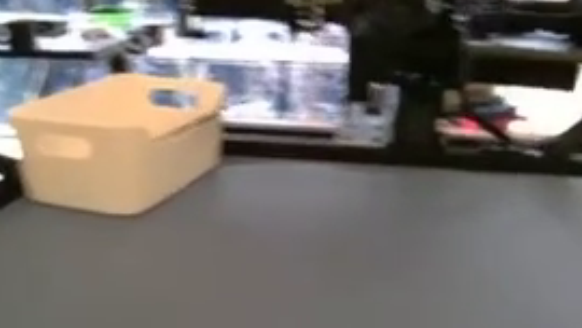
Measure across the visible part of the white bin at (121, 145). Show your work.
Actual span ≈ 19.2 cm
Edges: (22, 144), (220, 144)
Apparent span = 220 − 22 = 198 px
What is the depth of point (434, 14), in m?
0.521
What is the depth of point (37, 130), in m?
0.591
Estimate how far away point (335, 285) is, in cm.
48.5
